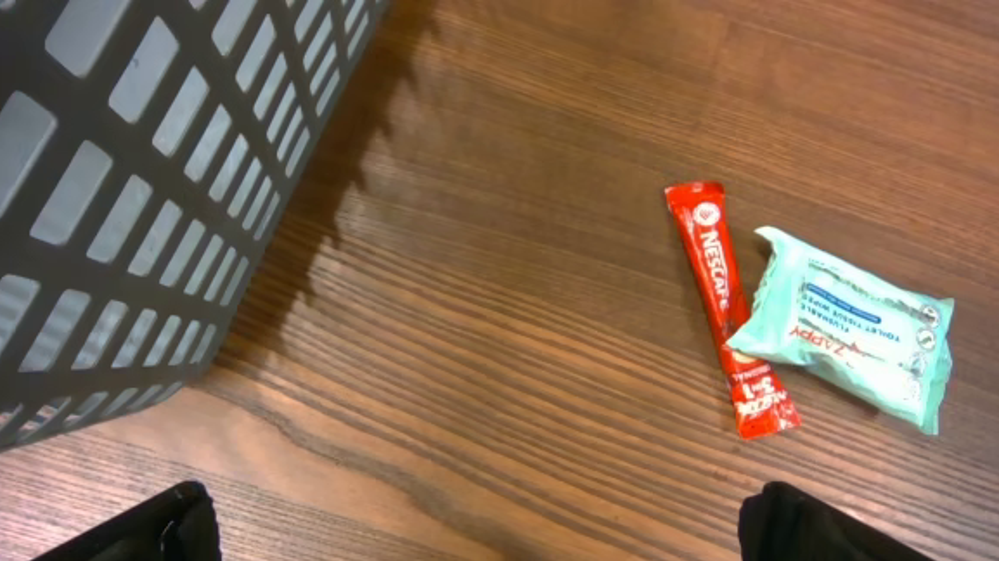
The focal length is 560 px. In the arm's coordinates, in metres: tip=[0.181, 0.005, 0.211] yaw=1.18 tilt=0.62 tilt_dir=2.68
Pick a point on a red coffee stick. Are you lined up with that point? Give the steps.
Red coffee stick: pixel (696, 199)
Where the gripper would land, going straight down: (466, 435)
Error right in the image ≈ 0.135 m
Error up in the image ≈ 0.139 m
Image right, in the arm's axes = (cos(yaw), sin(yaw)) = (cos(1.18), sin(1.18)) = (0.381, 0.925)
Image up, in the arm's axes = (-sin(yaw), cos(yaw)) = (-0.925, 0.381)
Move = error right · image right + error up · image up = 0.135 · (0.381, 0.925) + 0.139 · (-0.925, 0.381) = (-0.077, 0.178) m
Target = tip + move = (0.181, 0.005) + (-0.077, 0.178) = (0.104, 0.183) m
Distance to move = √((-0.077)² + 0.178²) = 0.194 m
Lined up (within 0.02 m)? 0.194 ≥ 0.02, so no
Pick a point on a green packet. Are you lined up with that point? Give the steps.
Green packet: pixel (838, 322)
Where the gripper would land, going straight down: (466, 435)
Error right in the image ≈ 0.202 m
Error up in the image ≈ 0.064 m
Image right, in the arm's axes = (cos(yaw), sin(yaw)) = (cos(1.18), sin(1.18)) = (0.381, 0.925)
Image up, in the arm's axes = (-sin(yaw), cos(yaw)) = (-0.925, 0.381)
Move = error right · image right + error up · image up = 0.202 · (0.381, 0.925) + 0.064 · (-0.925, 0.381) = (0.018, 0.211) m
Target = tip + move = (0.181, 0.005) + (0.018, 0.211) = (0.199, 0.216) m
Distance to move = √(0.018² + 0.211²) = 0.212 m
Lined up (within 0.02 m)? 0.212 ≥ 0.02, so no
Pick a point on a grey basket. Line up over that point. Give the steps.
Grey basket: pixel (130, 111)
Where the gripper would land, going straight down: (466, 435)
Error right in the image ≈ -0.094 m
Error up in the image ≈ 0.094 m
Image right, in the arm's axes = (cos(yaw), sin(yaw)) = (cos(1.18), sin(1.18)) = (0.381, 0.925)
Image up, in the arm's axes = (-sin(yaw), cos(yaw)) = (-0.925, 0.381)
Move = error right · image right + error up · image up = -0.094 · (0.381, 0.925) + 0.094 · (-0.925, 0.381) = (-0.123, -0.051) m
Target = tip + move = (0.181, 0.005) + (-0.123, -0.051) = (0.058, -0.046) m
Distance to move = √((-0.123)² + (-0.051)²) = 0.133 m
Lined up already (within 0.02 m)? 0.133 ≥ 0.02, so no
